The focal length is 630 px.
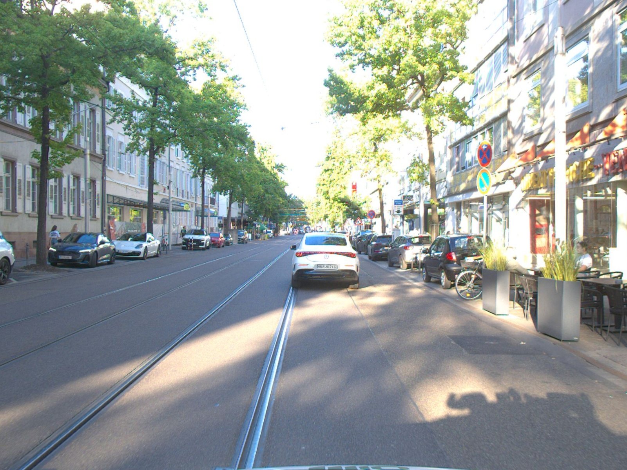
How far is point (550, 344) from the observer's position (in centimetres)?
877

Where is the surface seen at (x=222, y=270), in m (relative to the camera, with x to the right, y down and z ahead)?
(-3.45, 1.30, 24.12)

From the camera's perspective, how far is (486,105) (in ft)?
101

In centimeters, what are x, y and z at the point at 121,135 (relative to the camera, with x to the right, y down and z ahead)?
(-1461, -721, 4836)

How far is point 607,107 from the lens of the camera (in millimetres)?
18235

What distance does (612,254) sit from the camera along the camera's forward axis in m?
18.1

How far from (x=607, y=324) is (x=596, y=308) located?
82 centimetres

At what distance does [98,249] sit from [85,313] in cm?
1721

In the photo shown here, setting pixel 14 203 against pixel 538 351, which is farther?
pixel 14 203

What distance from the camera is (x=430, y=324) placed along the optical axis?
35.0 feet

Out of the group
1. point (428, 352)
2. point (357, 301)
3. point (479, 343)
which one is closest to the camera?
point (428, 352)

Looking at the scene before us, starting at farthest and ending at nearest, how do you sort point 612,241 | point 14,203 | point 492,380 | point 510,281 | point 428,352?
point 14,203
point 612,241
point 510,281
point 428,352
point 492,380

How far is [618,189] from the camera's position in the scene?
58.9 feet

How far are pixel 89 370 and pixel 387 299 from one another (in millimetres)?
8704

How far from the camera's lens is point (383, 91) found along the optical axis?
23.0 m

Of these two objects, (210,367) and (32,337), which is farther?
(32,337)

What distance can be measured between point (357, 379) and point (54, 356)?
12.3ft

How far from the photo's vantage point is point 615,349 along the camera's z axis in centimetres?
818

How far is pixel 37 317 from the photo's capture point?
36.1 feet

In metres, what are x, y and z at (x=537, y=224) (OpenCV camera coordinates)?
(9.15, -0.41, 25.72)

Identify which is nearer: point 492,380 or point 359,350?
point 492,380

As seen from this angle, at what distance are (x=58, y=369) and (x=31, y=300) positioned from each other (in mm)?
7645

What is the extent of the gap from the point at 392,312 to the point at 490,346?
3549 mm
